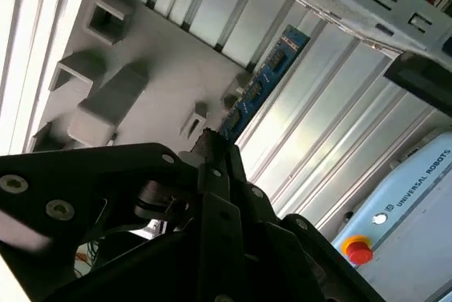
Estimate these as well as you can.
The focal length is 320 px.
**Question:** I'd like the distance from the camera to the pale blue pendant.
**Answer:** 388 mm

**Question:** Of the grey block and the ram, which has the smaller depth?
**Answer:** the ram

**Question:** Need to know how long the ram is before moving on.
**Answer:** 58 mm

